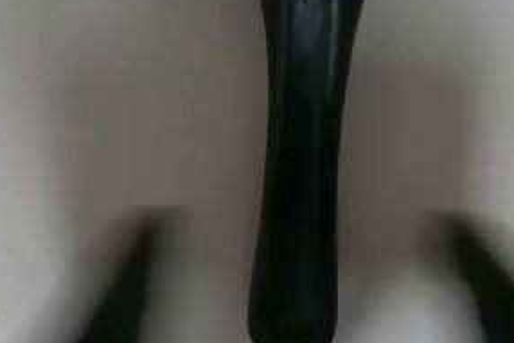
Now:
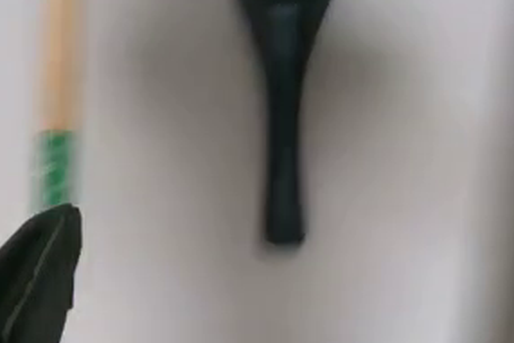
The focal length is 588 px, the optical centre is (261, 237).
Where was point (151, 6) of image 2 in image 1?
out of view
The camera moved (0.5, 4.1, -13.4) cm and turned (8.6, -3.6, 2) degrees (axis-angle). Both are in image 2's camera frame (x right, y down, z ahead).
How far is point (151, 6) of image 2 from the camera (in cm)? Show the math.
In image 1: out of view, so can't triangulate
Depth ≈ 28.0 cm
